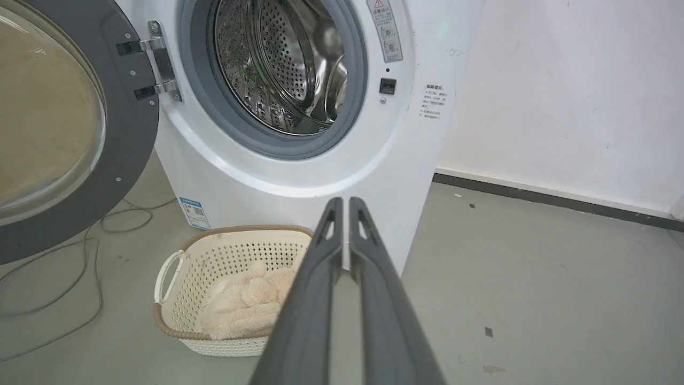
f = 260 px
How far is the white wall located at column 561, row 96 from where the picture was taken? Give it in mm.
726 mm.

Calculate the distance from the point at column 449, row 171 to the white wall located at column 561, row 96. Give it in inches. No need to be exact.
Close to 15 in.

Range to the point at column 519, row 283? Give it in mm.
The depth is 674 mm.

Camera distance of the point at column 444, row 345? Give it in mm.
552 mm.

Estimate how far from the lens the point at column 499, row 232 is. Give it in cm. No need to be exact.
Close to 82 cm.

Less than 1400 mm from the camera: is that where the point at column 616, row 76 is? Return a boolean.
true

